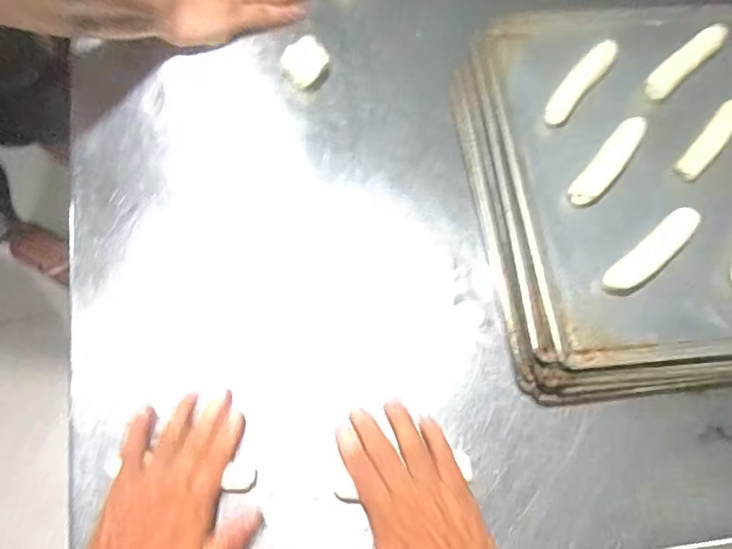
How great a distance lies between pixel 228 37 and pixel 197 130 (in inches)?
4.27

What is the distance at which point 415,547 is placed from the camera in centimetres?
38.8

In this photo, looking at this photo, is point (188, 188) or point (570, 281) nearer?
point (570, 281)

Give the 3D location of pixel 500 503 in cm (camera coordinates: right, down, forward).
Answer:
(11.0, 18.9, 44.3)

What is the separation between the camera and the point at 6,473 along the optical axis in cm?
110.2

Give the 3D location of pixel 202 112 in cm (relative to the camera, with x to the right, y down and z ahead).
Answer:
(-16.6, -16.4, 51.3)

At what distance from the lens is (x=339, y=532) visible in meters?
0.426

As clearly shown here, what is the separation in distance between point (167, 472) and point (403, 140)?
37.4 cm

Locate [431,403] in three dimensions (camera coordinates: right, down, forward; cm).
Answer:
(5.7, 11.5, 47.2)

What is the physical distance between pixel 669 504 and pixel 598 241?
0.744ft

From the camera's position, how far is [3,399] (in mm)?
1121

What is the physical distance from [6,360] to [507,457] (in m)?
1.183

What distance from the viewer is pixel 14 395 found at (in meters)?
1.132

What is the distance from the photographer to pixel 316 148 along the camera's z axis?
51.8 centimetres

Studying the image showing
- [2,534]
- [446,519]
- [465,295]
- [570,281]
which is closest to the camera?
[446,519]

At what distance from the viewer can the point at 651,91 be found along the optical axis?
1.630 ft

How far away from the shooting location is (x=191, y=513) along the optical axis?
38.5cm

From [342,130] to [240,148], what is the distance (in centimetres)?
10.4

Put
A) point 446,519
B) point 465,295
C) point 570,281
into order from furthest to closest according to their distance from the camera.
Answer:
point 465,295 > point 570,281 > point 446,519

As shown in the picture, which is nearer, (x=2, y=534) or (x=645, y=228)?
(x=645, y=228)

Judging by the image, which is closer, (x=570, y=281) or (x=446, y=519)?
(x=446, y=519)

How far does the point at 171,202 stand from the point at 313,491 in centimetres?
29.4

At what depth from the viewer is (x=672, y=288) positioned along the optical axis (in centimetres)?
44.1
